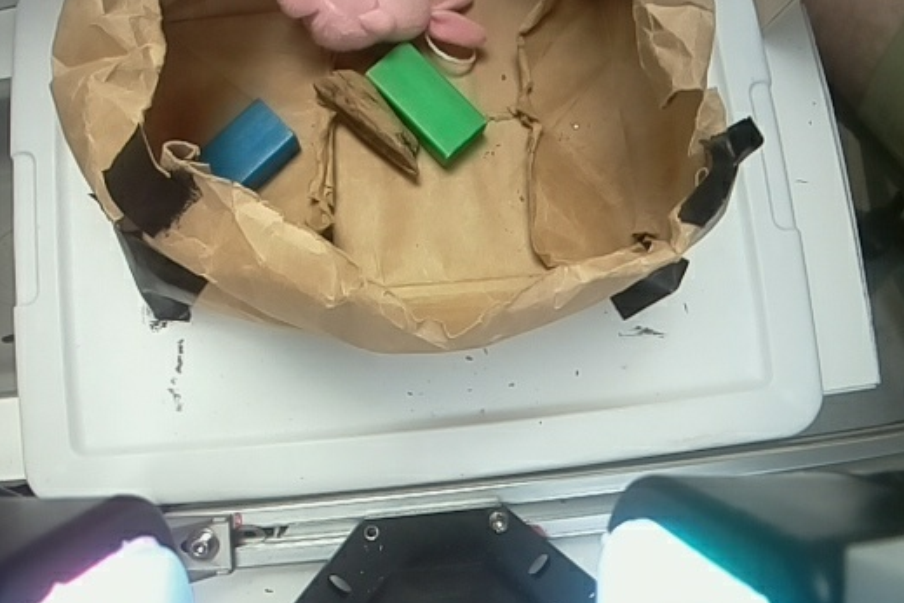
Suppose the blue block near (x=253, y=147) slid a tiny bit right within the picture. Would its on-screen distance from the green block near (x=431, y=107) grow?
No.

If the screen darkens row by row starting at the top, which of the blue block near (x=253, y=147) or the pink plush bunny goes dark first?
The pink plush bunny.

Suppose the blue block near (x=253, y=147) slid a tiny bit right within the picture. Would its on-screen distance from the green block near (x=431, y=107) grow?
No.

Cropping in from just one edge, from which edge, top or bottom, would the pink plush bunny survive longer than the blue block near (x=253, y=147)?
Bottom.

